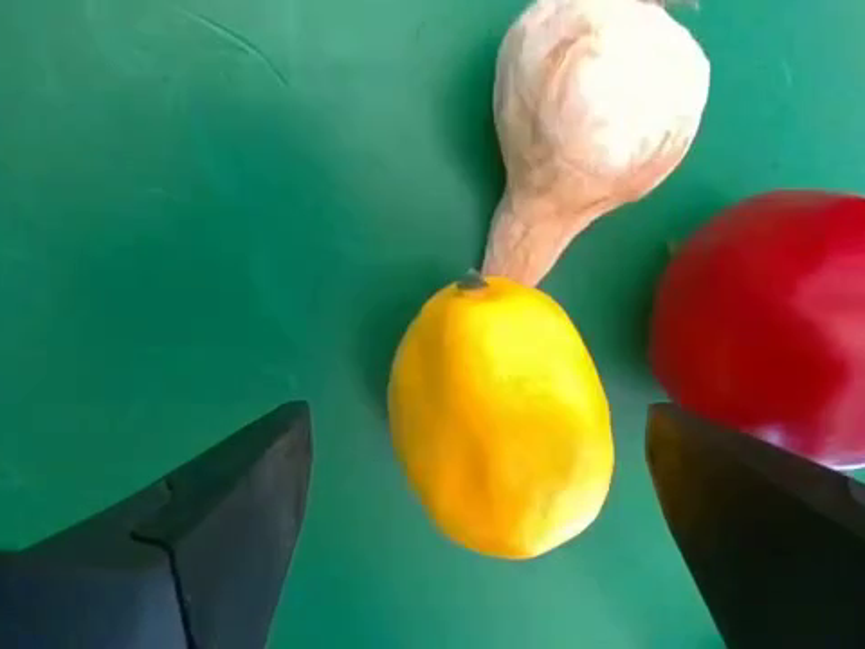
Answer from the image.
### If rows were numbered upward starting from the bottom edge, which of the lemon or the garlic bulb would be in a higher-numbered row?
the garlic bulb

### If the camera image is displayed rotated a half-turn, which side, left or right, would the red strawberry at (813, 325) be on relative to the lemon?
left

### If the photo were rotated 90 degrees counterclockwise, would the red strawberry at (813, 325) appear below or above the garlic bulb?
above

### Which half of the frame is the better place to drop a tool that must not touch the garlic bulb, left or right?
left

